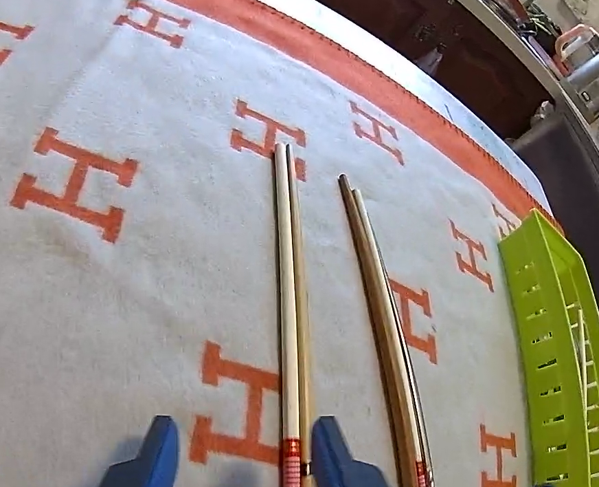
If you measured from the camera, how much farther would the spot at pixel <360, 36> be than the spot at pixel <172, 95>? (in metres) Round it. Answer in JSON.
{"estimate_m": 0.22}

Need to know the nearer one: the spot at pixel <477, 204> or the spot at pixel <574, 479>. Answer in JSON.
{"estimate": "spot at pixel <574, 479>"}

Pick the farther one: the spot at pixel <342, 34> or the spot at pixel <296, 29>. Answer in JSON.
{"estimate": "spot at pixel <342, 34>"}

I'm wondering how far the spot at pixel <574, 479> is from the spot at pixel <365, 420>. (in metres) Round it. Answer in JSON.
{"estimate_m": 0.17}

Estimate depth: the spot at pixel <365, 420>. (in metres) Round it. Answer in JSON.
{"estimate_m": 0.17}

